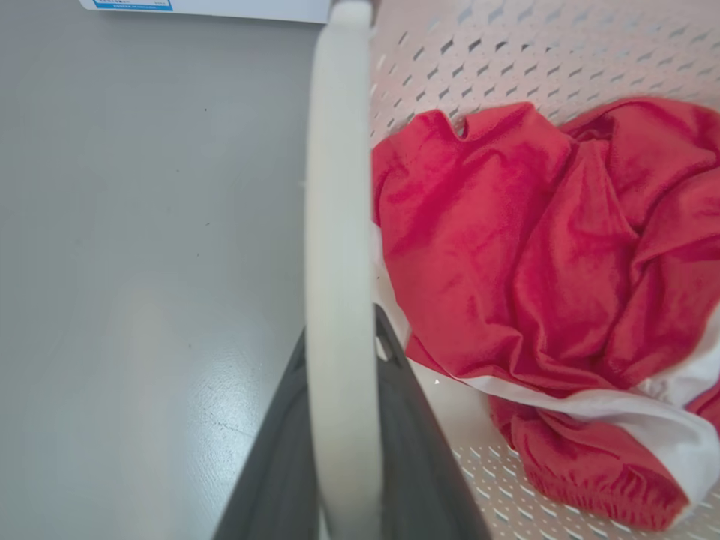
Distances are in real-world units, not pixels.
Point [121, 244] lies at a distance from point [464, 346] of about 0.190 m.
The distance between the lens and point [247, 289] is 0.212 m.
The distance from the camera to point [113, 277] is 0.195 m.
